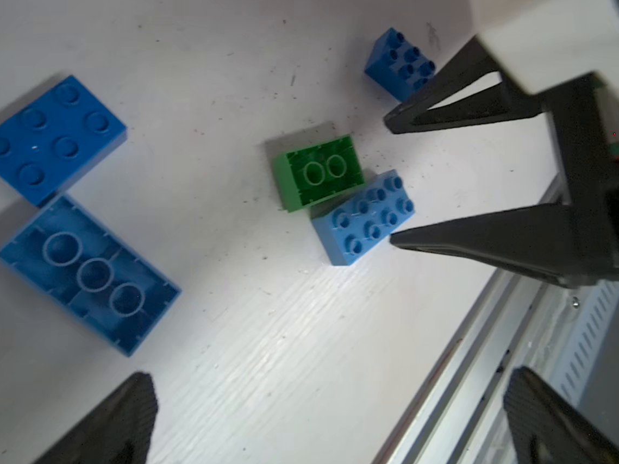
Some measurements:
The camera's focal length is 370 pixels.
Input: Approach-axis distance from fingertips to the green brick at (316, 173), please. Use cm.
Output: 13.4 cm
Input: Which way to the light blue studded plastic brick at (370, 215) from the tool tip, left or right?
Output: Right
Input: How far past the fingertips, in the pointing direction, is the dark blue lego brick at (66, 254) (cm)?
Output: 6.0 cm
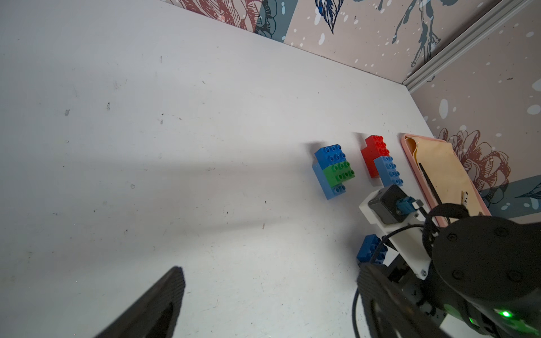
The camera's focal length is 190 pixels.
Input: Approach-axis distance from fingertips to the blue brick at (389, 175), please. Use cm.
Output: 26.9 cm
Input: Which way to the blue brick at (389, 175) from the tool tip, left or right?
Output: Right
